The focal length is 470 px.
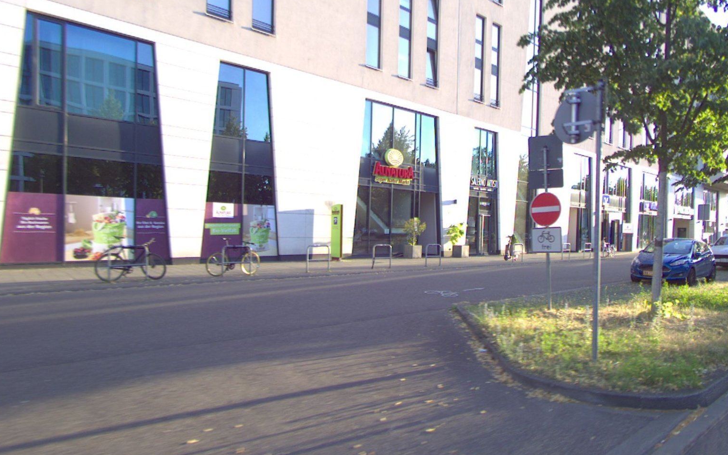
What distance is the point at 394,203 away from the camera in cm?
2425

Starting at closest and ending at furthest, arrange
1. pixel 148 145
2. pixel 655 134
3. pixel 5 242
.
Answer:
pixel 655 134
pixel 5 242
pixel 148 145

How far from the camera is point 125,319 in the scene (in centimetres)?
738

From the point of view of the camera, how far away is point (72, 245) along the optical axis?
1364cm

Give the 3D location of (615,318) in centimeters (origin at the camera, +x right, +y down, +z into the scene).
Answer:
(402, 140, 766)

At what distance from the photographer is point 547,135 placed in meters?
31.0

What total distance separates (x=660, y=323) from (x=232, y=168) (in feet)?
45.3

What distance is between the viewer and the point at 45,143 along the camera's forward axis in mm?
13197

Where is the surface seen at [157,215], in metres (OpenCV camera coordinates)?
(-6.66, -0.37, 15.20)

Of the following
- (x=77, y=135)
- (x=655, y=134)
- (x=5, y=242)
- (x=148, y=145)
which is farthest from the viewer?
(x=148, y=145)

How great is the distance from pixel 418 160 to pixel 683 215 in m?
42.9

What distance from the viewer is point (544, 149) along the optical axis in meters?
30.7

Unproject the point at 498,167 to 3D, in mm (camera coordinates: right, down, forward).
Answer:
(7791, -3314, 27781)

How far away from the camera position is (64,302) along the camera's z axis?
8539 millimetres

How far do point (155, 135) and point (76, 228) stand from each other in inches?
142

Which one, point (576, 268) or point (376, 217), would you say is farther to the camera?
point (376, 217)

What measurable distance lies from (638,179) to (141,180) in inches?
1592

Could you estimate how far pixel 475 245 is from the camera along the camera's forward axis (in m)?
29.9

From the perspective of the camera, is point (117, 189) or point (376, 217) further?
point (376, 217)

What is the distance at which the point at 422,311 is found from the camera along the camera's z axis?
9.00 m

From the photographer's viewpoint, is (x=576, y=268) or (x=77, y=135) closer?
(x=77, y=135)

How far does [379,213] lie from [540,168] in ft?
39.8

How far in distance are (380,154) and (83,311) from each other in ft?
51.6
